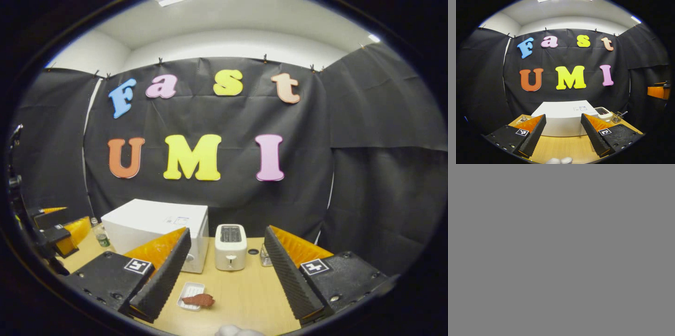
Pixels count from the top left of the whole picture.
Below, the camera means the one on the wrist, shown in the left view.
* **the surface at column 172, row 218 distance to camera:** 52.6 cm
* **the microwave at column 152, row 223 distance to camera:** 46.7 cm
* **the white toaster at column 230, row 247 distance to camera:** 47.0 cm
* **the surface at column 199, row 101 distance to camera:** 86.0 cm
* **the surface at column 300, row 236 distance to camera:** 83.6 cm
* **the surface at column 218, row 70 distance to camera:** 83.5 cm
